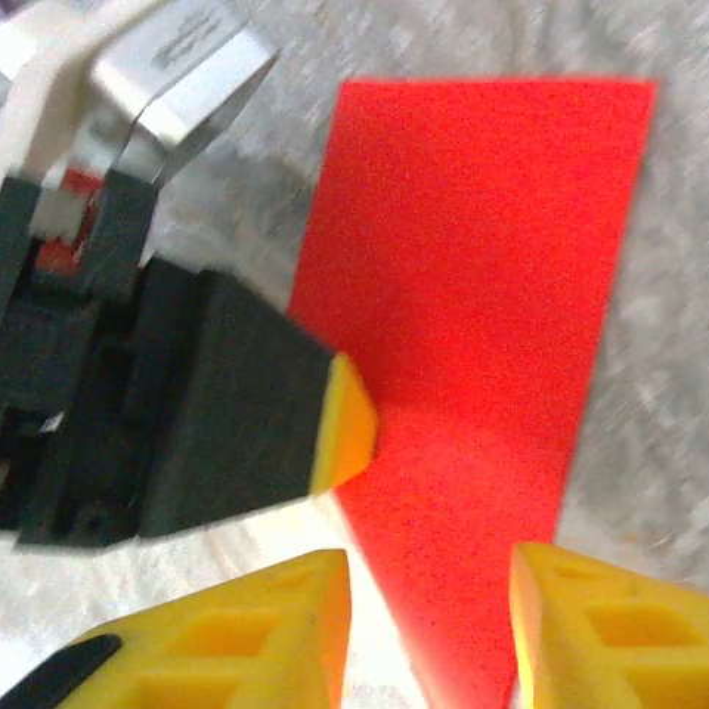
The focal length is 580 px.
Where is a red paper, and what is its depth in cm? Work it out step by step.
Pixel: (458, 257)
Endpoints: (382, 591), (499, 81)
Span in the image = √((499 − 382)² + (591 − 81)²) = 523 px
Real span ≈ 15.5 cm
Depth = focal length × real span ÷ span in the image = 580 × 15.5 ÷ 523 = 17.2 cm
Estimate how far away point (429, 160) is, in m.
0.178
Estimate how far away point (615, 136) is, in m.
0.158
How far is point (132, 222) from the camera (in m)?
0.098
